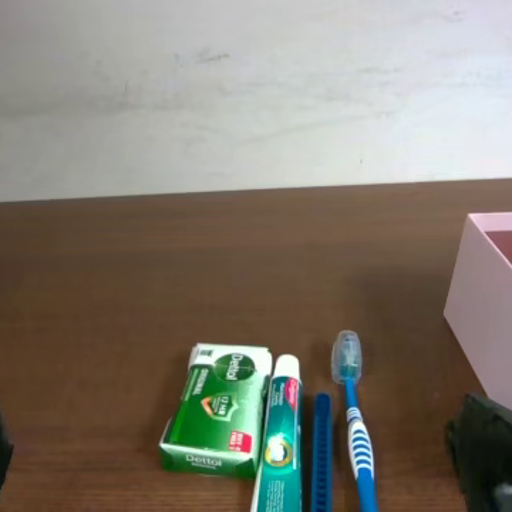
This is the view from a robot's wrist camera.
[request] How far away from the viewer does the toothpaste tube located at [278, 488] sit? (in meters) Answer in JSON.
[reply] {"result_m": 0.248}
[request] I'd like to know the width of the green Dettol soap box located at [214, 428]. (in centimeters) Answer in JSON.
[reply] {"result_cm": 5.0}
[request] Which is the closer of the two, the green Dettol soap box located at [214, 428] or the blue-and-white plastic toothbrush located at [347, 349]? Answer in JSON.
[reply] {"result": "green Dettol soap box"}
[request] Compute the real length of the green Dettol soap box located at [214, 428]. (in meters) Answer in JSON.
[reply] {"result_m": 0.084}
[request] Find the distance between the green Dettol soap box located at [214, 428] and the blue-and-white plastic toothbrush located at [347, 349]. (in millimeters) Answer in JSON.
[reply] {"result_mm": 114}
